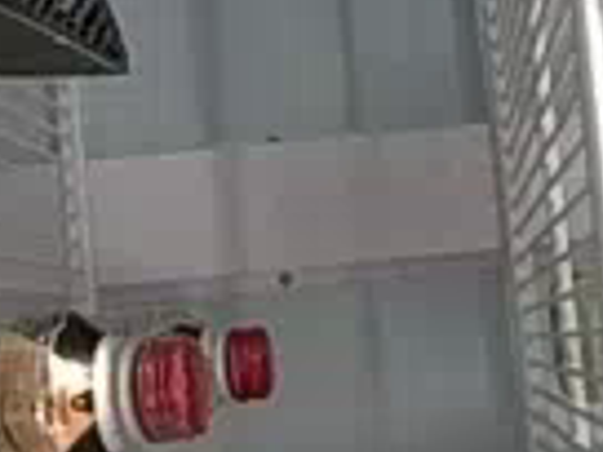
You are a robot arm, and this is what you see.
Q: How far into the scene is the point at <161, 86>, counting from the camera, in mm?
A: The depth is 679 mm.
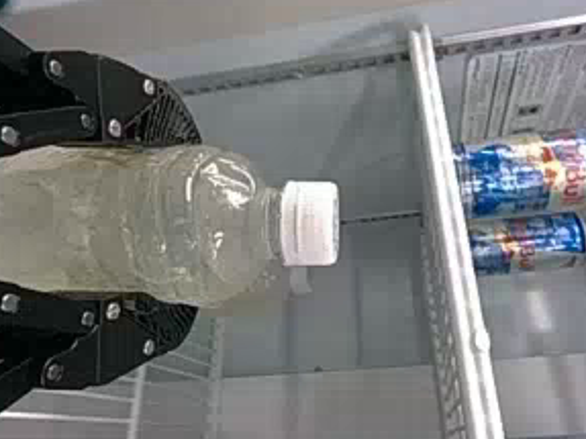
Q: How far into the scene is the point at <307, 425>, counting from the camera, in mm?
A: The depth is 524 mm.
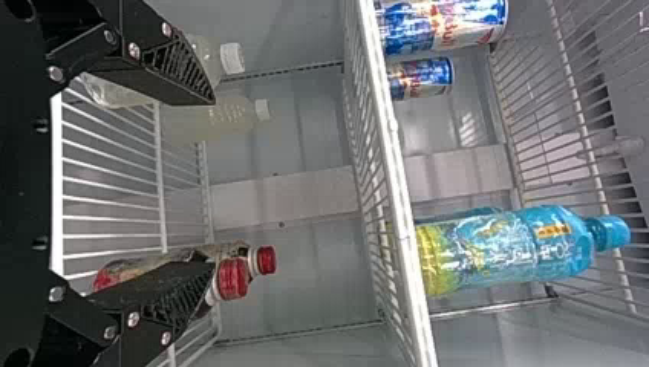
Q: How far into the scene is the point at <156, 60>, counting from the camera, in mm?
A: The depth is 139 mm.
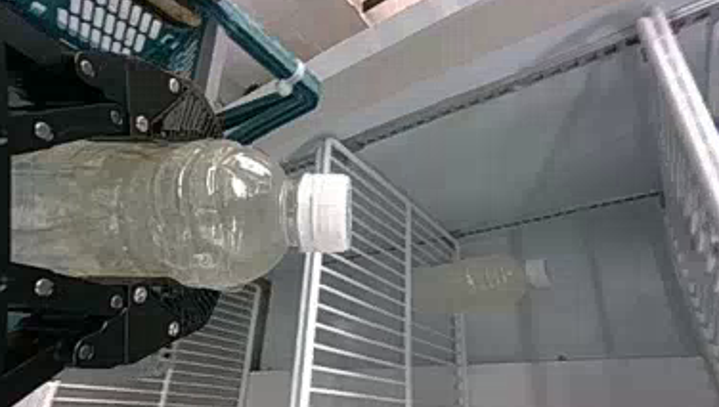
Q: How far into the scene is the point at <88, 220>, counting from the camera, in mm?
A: The depth is 139 mm.
